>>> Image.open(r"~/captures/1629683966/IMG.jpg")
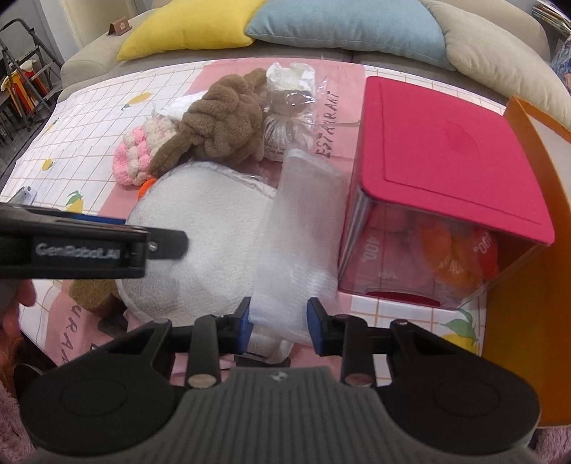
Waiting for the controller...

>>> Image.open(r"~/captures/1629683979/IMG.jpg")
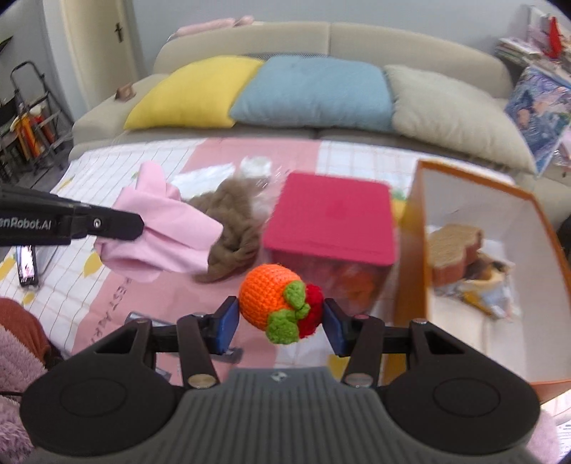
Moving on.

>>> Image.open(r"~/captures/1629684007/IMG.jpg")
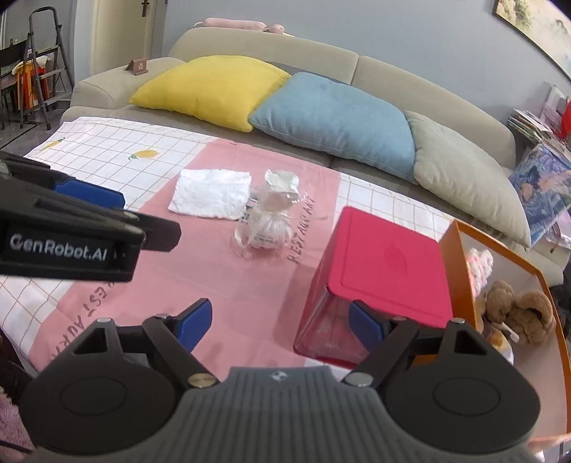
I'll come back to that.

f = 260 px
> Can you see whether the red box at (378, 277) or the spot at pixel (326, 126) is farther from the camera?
The spot at pixel (326, 126).
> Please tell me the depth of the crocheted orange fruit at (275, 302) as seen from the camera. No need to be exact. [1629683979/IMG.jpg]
13 centimeters.
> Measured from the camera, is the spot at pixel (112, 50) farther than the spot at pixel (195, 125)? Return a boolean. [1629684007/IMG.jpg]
True
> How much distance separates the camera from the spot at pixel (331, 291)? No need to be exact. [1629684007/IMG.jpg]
19 centimeters.
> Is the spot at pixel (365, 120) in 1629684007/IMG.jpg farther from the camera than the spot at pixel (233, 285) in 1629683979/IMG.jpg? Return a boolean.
True
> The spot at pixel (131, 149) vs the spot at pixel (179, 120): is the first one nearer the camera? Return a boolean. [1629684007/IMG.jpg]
True
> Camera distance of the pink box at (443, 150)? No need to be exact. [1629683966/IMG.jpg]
12 centimeters.
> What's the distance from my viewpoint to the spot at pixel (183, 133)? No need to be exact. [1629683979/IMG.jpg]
69 centimeters.
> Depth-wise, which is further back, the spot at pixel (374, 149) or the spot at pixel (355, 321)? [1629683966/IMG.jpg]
The spot at pixel (374, 149).
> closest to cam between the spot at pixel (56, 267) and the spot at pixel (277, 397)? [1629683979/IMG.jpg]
The spot at pixel (277, 397).
